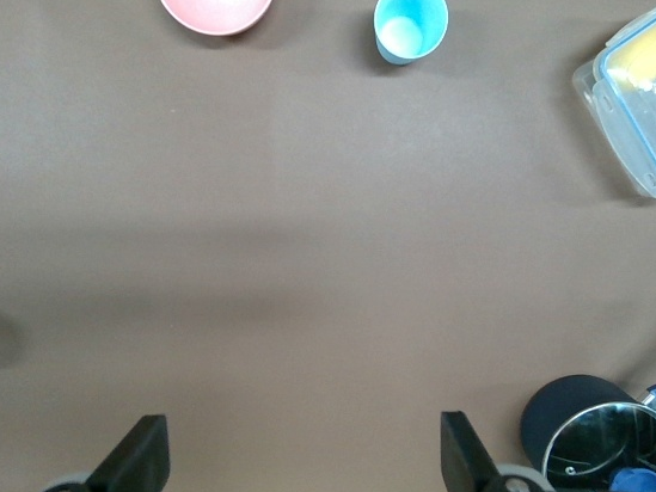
* **distance camera to the point at column 140, row 326:** 61.9 cm
* **the point at column 406, row 87 depth (from camera):** 56.3 cm
* **the point at column 85, row 177 z-depth:** 58.8 cm
* **estimated 3D distance, the point at column 384, row 333 to the point at column 85, row 177:** 43.3 cm
* **camera range to the point at column 384, row 333:** 61.4 cm
* **the point at column 54, row 389 camera distance:** 63.6 cm
* **the point at column 112, row 309 depth estimate:** 61.6 cm
* **distance from camera to the point at column 458, row 375:** 62.2 cm
